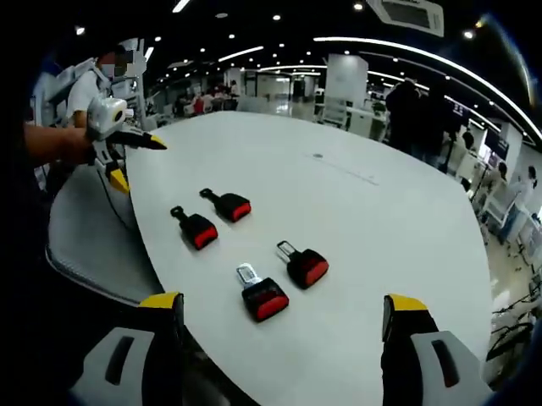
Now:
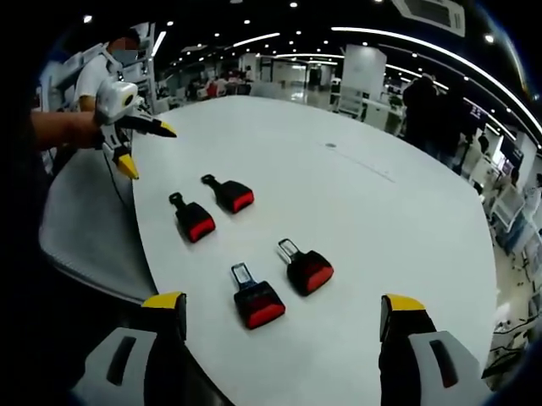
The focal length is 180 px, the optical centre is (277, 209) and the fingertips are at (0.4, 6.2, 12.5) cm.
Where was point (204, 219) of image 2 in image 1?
[207, 228]
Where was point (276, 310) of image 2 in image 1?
[281, 303]
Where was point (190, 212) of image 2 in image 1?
[192, 223]
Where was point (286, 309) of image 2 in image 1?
[289, 301]
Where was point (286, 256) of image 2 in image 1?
[285, 256]
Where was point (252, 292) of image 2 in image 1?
[259, 289]
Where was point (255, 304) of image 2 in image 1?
[262, 298]
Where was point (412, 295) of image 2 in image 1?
[412, 295]
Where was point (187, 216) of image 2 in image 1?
[190, 226]
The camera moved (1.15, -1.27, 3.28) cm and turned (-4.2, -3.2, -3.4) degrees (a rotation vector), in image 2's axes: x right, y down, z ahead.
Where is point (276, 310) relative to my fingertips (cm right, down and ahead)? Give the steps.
In image 1: (281, 303)
Lens distortion: too large to triangulate
Estimated depth: about 18.3 cm
Right of the camera: about -0.1 cm
Down from the camera: about 11.6 cm
Offset = (right, down, depth) - fingertips = (-0.1, 11.6, 18.3) - (0.4, 6.2, 12.5) = (-0.5, 5.4, 5.8) cm
Between the fingers? no
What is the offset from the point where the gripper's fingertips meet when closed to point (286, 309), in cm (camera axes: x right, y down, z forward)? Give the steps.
In image 1: (289, 301)
Lens distortion: large, but it has little effect on this depth
Corrected for the turn = (289, 301) rotated by (4.2, 3.2, 3.4) degrees = (294, 286)
Shift in y = 286 - 309 = -23 px
Pixels from centre = 286 - 209 = 77 px
Depth = (focal length * move down - pixels from centre * move ahead) / shift = (180 * (-1.27) - 77 * 3.28) / (-23) = (-228.6 - 252.56) / (-23) = -481.16 / (-23) = 20.9 cm
Right of the camera: about 1.2 cm
Down from the camera: about 12.9 cm
Offset = (right, down, depth) - fingertips = (1.2, 12.9, 20.9) - (0.4, 6.2, 12.5) = (0.8, 6.7, 8.4) cm
Between the fingers? no
